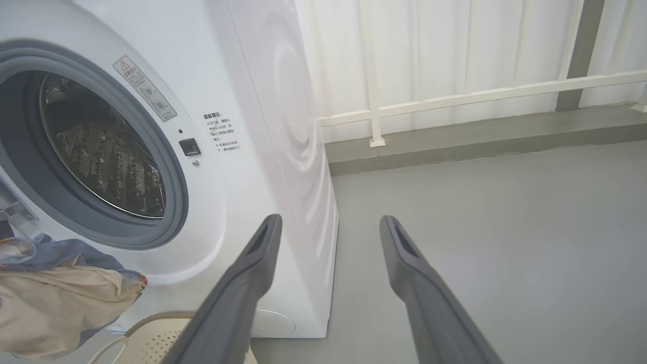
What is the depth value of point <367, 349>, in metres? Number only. 0.512
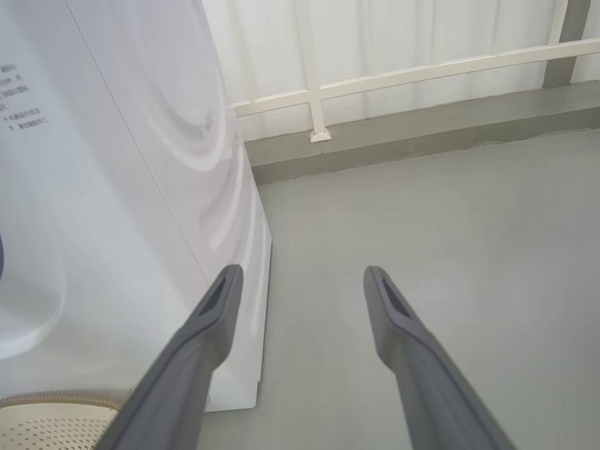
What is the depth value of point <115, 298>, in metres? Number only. 0.291
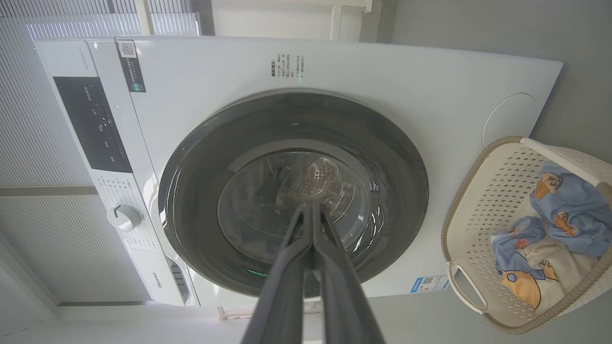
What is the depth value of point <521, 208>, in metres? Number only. 0.463
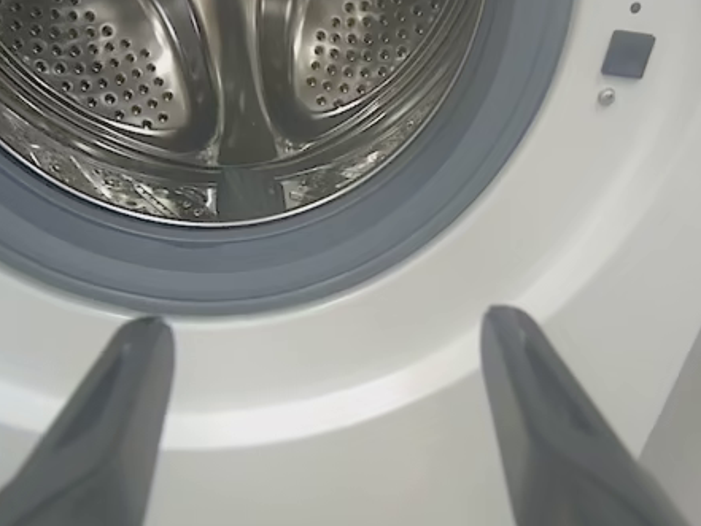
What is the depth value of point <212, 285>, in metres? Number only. 0.411
